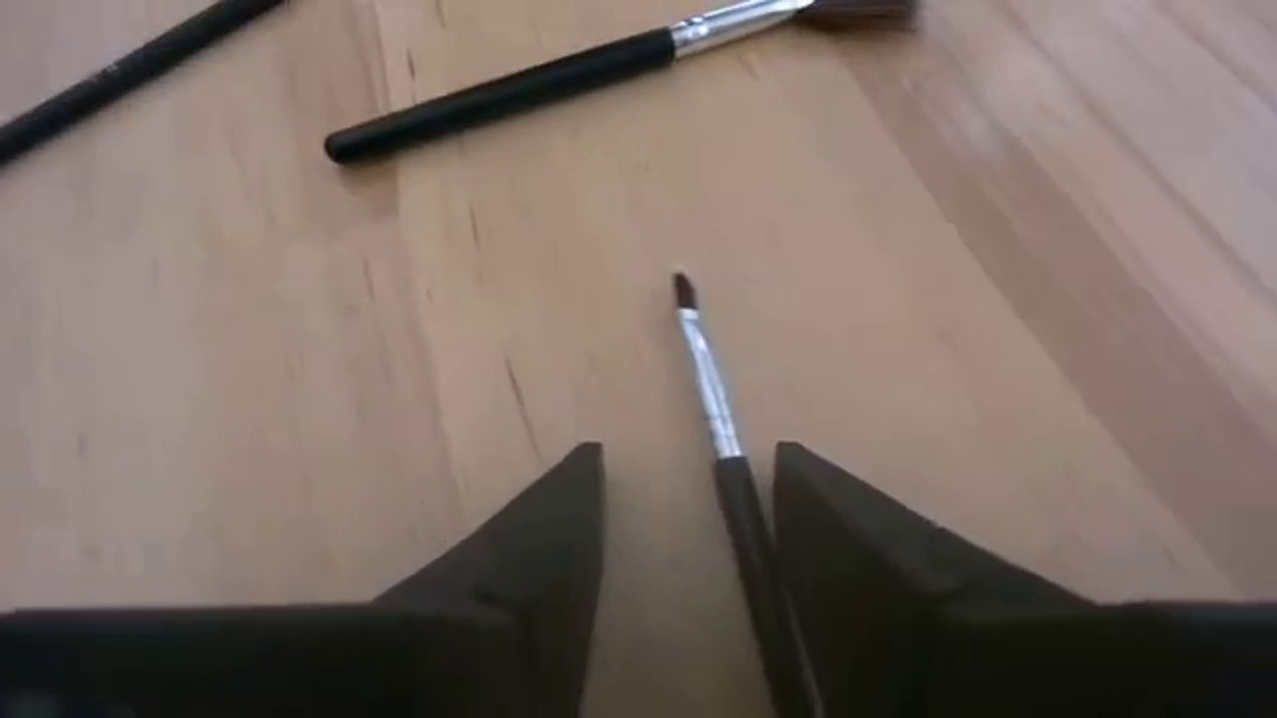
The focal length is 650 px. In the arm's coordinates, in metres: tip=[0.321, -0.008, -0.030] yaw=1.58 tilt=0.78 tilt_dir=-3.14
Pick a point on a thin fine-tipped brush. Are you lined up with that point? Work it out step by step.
Thin fine-tipped brush: pixel (703, 369)
Going straight down, the gripper lands at: (695, 471)
Gap right in the picture ~ 0.000 m
Gap up in the picture ~ 0.011 m
Picture right, in the arm's axes = (cos(yaw), sin(yaw)) = (cos(1.58), sin(1.58)) = (-0.009, 1.000)
Picture up, in the arm's axes = (-sin(yaw), cos(yaw)) = (-1.000, -0.009)
Move = gap right * picture right + gap up * picture up = 0.000 * (-0.009, 1.000) + 0.011 * (-1.000, -0.009) = (-0.011, 0.000) m
Goal = tip + move = (0.321, -0.008) + (-0.011, 0.000) = (0.310, -0.008) m
Distance to move = sqrt((-0.011)**2 + 0.000**2) = 0.011 m
Lined up (within 0.02 m)? 0.011 < 0.02, so yes
